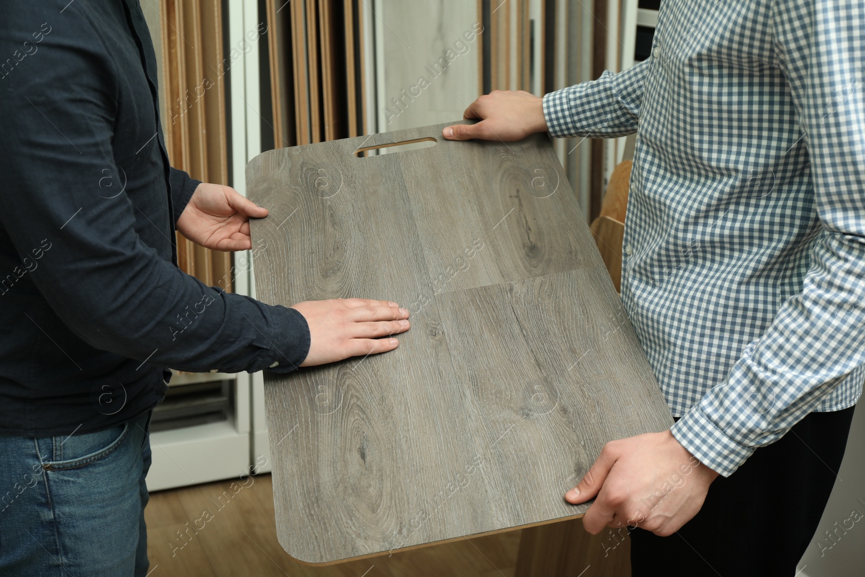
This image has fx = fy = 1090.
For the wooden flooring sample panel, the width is 1.6 feet.
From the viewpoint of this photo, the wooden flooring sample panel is 4.8 feet away.
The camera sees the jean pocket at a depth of 4.7 feet.
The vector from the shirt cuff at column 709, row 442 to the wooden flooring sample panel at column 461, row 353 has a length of 1.1 feet.
